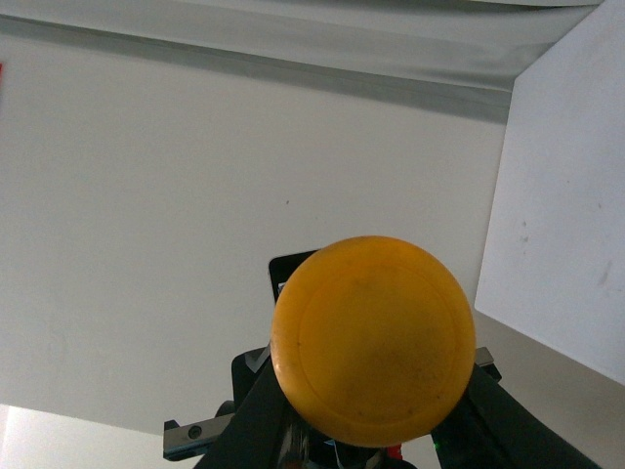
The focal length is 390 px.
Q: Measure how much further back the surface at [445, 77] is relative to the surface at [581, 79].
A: 0.215 metres
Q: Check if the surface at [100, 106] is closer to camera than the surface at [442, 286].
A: no
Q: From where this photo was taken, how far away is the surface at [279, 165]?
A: 0.802 metres
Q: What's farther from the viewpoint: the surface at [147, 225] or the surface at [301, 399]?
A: the surface at [147, 225]
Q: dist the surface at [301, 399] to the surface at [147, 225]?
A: 0.825 metres
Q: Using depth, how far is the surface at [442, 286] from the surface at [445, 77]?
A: 0.796 metres
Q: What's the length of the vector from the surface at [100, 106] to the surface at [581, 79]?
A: 0.871 metres
